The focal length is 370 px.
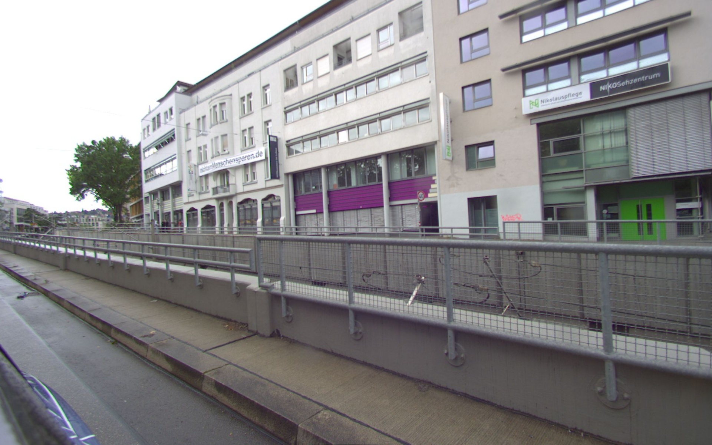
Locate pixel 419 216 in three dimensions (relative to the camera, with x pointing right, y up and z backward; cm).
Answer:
(490, 31, -2642)

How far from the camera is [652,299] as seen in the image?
27.0 feet

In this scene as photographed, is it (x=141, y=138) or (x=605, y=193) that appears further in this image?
(x=141, y=138)

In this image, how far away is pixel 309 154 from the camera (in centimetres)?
3232

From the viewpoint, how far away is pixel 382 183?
27.8 meters

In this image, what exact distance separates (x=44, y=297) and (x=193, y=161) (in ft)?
136

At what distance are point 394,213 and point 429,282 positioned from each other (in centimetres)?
1607

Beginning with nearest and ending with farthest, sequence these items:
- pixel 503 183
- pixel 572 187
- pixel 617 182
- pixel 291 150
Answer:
pixel 617 182 < pixel 572 187 < pixel 503 183 < pixel 291 150

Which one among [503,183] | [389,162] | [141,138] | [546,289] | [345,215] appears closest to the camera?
[546,289]

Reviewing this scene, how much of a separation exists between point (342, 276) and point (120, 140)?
7514cm

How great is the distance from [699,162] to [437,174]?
1275cm

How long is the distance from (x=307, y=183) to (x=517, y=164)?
67.3 ft

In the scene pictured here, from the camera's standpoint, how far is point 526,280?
32.8ft

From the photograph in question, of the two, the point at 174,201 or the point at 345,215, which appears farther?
the point at 174,201

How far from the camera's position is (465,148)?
76.3 feet

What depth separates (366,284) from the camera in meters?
13.7

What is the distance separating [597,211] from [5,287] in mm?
23917

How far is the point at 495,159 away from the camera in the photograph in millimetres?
21972

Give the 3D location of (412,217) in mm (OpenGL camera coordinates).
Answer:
(4484, 227, -26790)

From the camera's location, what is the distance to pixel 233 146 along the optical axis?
131 ft

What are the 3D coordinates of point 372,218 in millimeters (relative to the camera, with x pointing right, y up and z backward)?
(1693, 214, -29111)

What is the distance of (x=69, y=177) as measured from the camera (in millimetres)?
73869

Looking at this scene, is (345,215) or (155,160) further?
(155,160)
